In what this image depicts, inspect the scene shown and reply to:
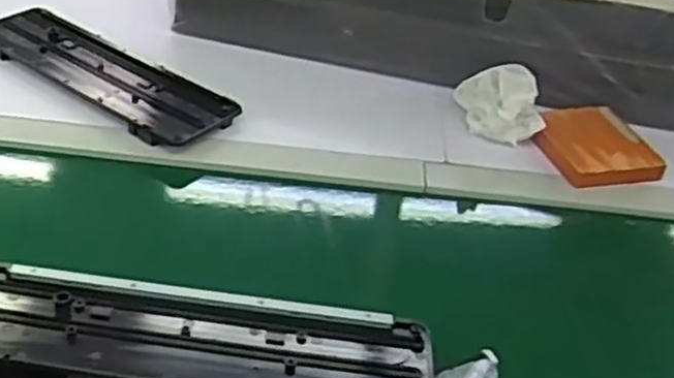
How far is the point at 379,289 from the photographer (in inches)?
56.03

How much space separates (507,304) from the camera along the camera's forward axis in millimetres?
1224

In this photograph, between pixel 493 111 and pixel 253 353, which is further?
pixel 493 111

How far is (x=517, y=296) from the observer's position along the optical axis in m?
1.204

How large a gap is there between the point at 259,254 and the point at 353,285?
18.7cm

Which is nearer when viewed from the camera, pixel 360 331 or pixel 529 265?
pixel 360 331

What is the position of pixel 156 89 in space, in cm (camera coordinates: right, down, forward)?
(-20.1, -11.1, 85.1)

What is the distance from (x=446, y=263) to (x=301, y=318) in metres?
0.729

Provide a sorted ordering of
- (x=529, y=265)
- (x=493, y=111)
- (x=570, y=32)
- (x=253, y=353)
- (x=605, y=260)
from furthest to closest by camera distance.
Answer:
(x=529, y=265), (x=605, y=260), (x=570, y=32), (x=493, y=111), (x=253, y=353)

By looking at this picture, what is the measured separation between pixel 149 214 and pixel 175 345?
0.943m

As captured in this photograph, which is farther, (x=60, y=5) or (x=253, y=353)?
(x=60, y=5)

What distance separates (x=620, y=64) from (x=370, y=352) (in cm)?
49.2

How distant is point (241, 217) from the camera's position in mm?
1490

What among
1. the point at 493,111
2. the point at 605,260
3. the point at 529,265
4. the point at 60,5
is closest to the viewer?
the point at 493,111

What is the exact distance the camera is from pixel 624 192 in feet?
2.548

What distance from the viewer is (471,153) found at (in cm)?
83.6

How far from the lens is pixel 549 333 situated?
118.2cm

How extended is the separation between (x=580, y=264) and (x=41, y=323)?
2.429ft

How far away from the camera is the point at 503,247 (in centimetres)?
119.3

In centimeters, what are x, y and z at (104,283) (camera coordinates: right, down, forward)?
(-18.3, 7.5, 60.4)

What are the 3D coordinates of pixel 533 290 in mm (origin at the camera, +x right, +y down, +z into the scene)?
(280, 145, 1165)

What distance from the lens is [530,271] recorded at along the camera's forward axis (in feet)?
3.826

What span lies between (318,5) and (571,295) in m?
0.529
